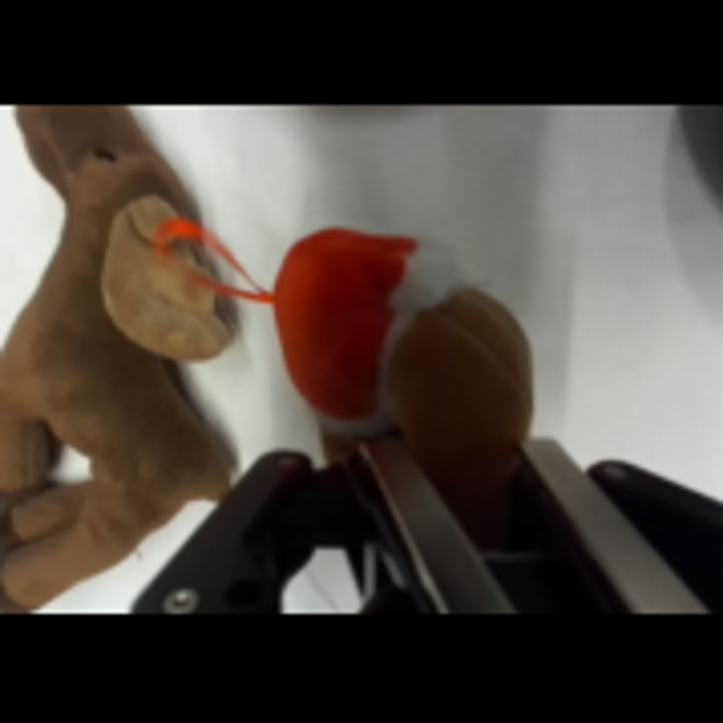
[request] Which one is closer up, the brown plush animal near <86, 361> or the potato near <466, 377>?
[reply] The potato.
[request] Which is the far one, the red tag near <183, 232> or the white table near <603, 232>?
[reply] The white table.
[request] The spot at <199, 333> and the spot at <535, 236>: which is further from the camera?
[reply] The spot at <535, 236>.
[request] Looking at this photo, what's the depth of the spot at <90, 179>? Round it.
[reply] About 18 cm.
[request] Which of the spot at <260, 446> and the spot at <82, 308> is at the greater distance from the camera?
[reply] The spot at <260, 446>.
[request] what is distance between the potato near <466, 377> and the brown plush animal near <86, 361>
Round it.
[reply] About 15 cm.
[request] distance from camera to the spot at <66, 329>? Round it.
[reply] About 18 cm.
